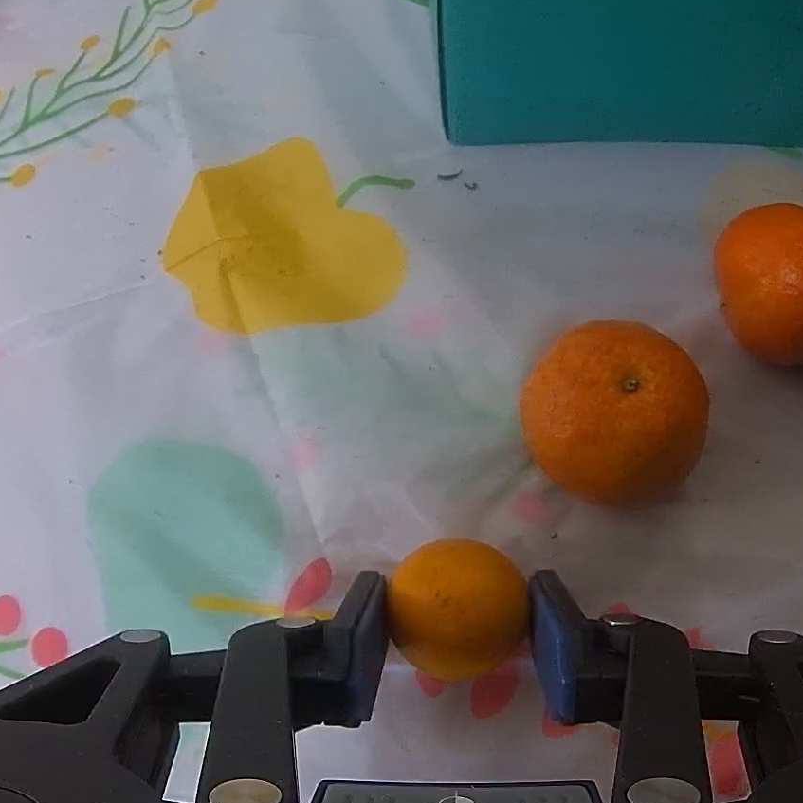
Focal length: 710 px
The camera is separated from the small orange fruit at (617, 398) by 0.151 m.
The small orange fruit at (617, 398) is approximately 0.044 m in width.
